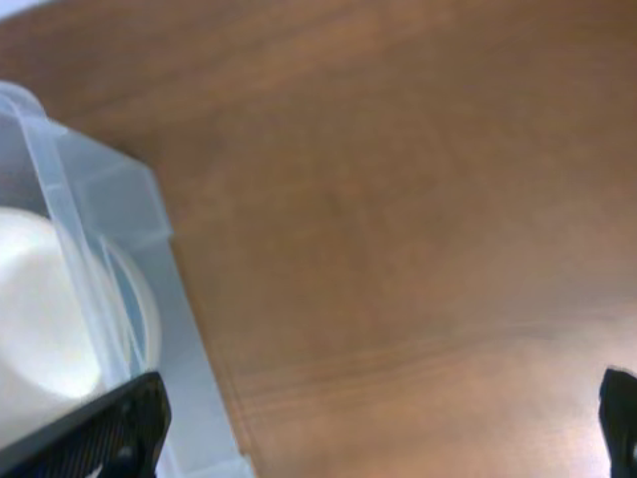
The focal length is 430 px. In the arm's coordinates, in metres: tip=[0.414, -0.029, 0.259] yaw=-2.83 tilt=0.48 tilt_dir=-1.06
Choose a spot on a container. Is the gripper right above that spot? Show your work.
Container: pixel (1, 144)
Spot straight below the gripper: (408, 292)
Offset right in the picture ≈ -0.277 m
Offset up in the picture ≈ 0.105 m
Picture right, in the arm's axes = (cos(yaw), sin(yaw)) = (cos(-2.83), sin(-2.83)) = (-0.952, -0.307)
Picture up, in the arm's axes = (-sin(yaw), cos(yaw)) = (0.307, -0.952)
Move = offset right × picture right + offset up × picture up = -0.277 × (-0.952, -0.307) + 0.105 × (0.307, -0.952) = (0.296, -0.015) m
New position = tip + move = (0.414, -0.029) + (0.296, -0.015) = (0.710, -0.044) m
Distance to move = √(0.296² + (-0.015)²) = 0.296 m
Lined up (within 0.02 m)? 0.296 ≥ 0.02, so no
